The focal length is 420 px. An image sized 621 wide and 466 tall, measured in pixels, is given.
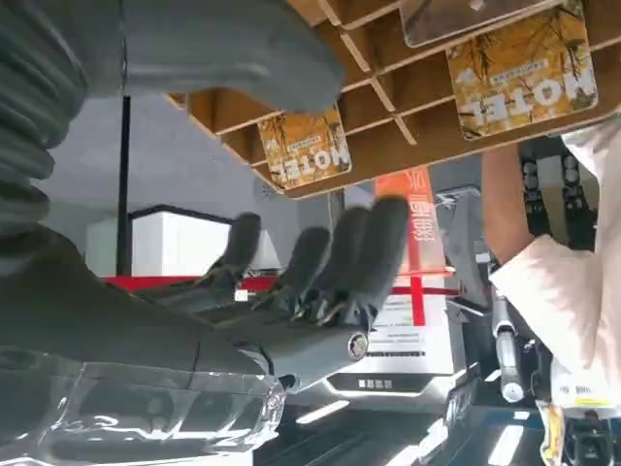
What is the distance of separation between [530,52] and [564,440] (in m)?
1.954

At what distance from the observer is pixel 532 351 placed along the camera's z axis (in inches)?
70.48

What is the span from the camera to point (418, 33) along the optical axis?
153 millimetres

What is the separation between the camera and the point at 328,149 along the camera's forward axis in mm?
225

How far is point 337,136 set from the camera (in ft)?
0.725

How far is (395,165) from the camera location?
22.9 cm

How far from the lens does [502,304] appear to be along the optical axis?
1866 mm

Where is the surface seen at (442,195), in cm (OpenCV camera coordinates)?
(102.8, -28.9, 319.8)

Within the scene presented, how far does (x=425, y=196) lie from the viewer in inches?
18.13

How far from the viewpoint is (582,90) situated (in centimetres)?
16.1

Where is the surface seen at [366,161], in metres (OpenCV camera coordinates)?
(0.032, -0.041, 0.241)

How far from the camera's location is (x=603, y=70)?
0.581ft

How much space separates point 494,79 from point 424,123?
0.052 m

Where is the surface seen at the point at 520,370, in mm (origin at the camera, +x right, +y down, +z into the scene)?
(917, 599, 1766)

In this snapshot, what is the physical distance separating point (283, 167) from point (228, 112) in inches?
1.68

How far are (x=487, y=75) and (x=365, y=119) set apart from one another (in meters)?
0.062

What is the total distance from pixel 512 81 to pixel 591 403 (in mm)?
1871
